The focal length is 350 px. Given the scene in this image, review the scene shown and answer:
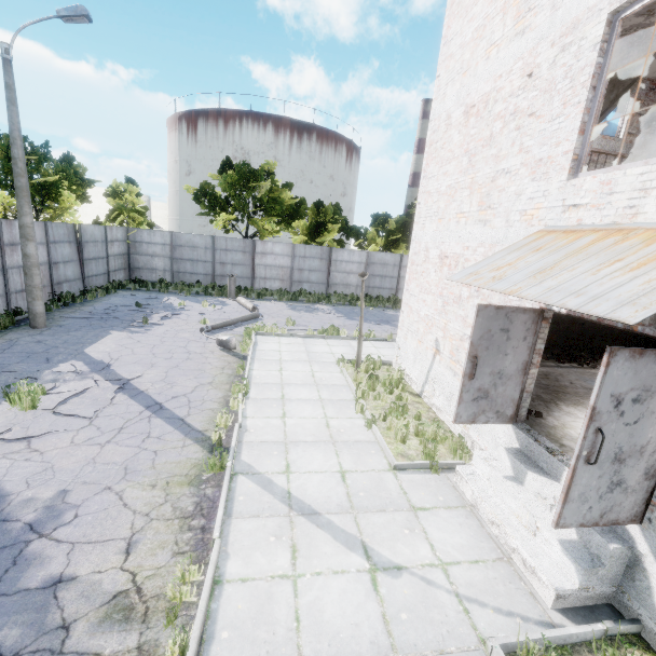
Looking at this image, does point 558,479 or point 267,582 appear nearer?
point 267,582

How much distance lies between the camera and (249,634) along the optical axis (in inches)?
143

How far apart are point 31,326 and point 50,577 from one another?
11874 mm

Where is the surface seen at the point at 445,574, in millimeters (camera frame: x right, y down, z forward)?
(1557, 3272, 4525)

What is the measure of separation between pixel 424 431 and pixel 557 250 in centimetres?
461

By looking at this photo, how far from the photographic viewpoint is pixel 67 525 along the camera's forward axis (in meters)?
4.74

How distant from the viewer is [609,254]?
3937 millimetres

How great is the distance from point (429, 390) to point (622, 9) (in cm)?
784

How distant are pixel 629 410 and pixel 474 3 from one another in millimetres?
9982

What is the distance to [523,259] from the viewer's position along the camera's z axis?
493 cm

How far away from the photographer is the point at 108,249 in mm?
21673

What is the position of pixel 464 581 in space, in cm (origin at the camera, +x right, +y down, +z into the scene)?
(179, 331, 446)

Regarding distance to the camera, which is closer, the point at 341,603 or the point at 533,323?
the point at 341,603

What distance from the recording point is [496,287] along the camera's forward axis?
4504 millimetres

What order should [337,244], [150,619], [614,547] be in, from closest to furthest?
1. [150,619]
2. [614,547]
3. [337,244]

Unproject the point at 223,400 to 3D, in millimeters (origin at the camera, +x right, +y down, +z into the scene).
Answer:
(-2610, 1832, 8685)

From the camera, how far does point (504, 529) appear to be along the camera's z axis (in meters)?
5.06

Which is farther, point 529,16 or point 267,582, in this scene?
point 529,16

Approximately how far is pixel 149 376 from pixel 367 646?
8.39 m

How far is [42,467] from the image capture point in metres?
5.79

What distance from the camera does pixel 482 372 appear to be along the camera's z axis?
5905 millimetres

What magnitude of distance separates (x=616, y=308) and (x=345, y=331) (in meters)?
12.8

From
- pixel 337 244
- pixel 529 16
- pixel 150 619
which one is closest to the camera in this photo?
pixel 150 619
